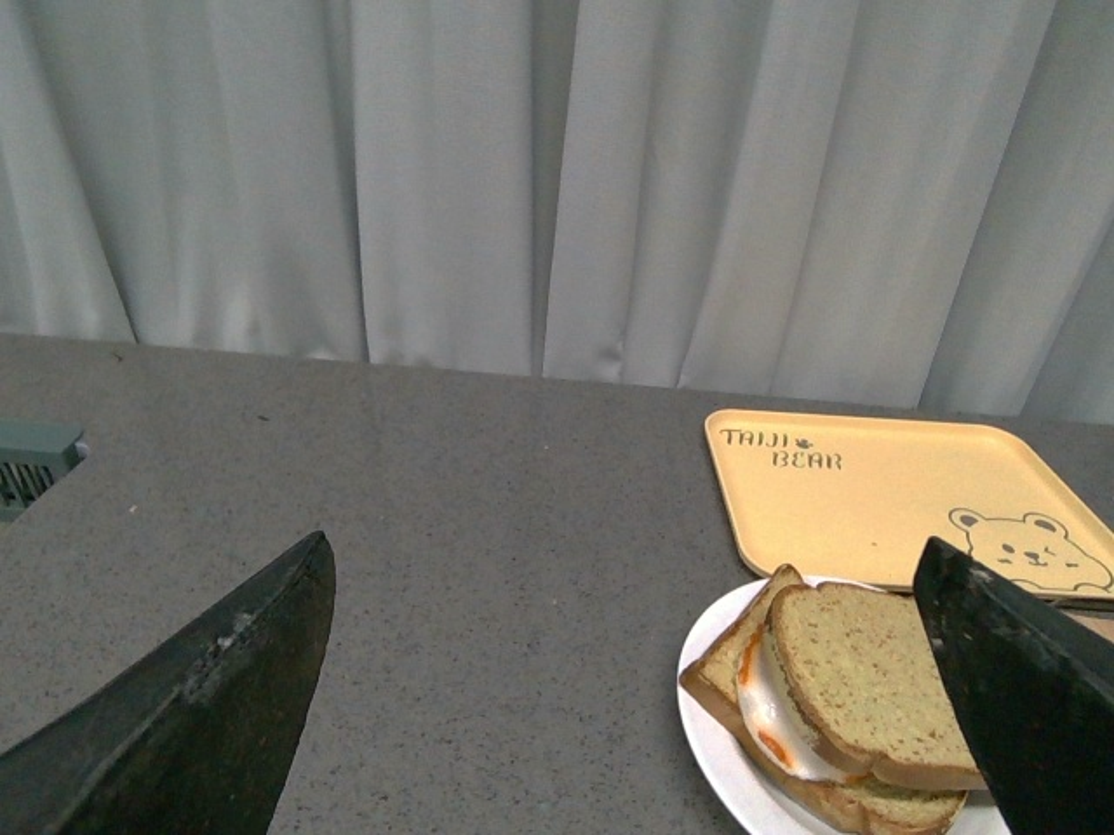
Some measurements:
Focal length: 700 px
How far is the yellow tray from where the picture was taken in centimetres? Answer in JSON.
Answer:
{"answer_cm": 58.7}
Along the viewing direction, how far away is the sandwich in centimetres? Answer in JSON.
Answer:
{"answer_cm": 33.5}
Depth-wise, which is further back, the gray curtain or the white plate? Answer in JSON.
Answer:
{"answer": "gray curtain"}
